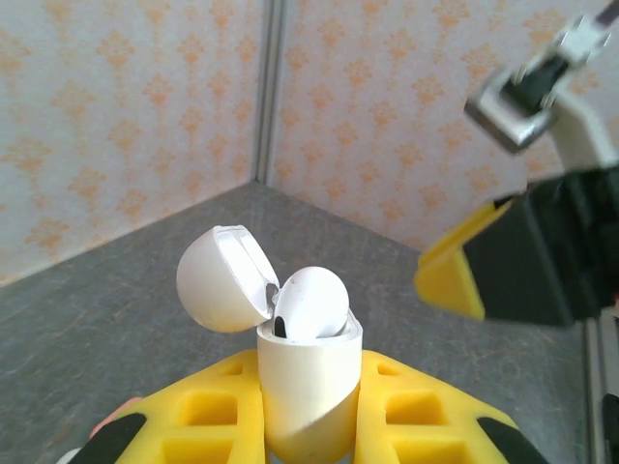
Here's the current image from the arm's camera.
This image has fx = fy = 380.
(1) need distance the spot at (198, 230) to the white charging case located at (309, 397)
In millimeters, please.
Solution: Somewhere around 658 mm.
(2) From the spot at (476, 306), how far is the spot at (538, 218) in millimeters?
Solution: About 47 mm.
(3) how far away is the white charging case located at (309, 397) from the camera in this shot
In millimeters, please.
Solution: 68 mm.
(4) Give me the range from the camera to the spot at (476, 306). In millimeters, please.
Solution: Roughly 176 mm.
(5) Calculate the distance from the spot at (181, 393) to the spot at (67, 250). In millimeters, please.
Solution: Just about 636 mm.
